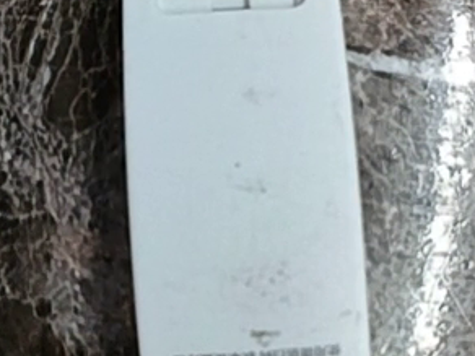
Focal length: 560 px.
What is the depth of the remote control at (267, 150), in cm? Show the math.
Physical span: about 3.4 cm
Endpoints: (128, 160), (355, 145)
Apparent span = sqrt((355 - 128)^2 + (160 - 145)^2) = 227 px
Depth = focal length * physical span / apparent span = 560 * 3.4 / 227 = 8.4 cm
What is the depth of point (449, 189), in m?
0.107
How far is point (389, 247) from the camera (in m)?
0.105
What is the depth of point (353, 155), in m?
0.084
